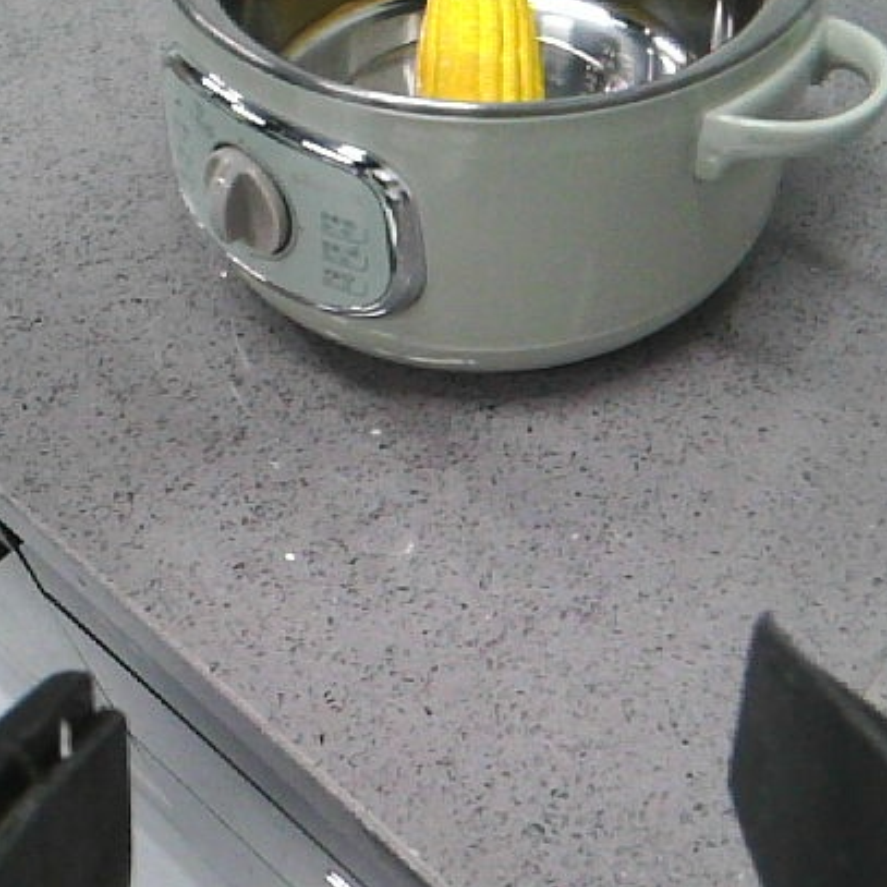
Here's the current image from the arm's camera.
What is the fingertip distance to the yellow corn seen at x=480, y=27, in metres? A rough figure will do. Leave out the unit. 0.35
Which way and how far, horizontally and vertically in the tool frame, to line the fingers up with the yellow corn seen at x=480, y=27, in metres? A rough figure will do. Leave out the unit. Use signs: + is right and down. +0.02, -0.08
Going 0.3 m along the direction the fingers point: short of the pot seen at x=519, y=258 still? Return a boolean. False
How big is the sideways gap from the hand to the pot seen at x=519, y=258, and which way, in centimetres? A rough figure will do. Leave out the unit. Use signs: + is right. +3
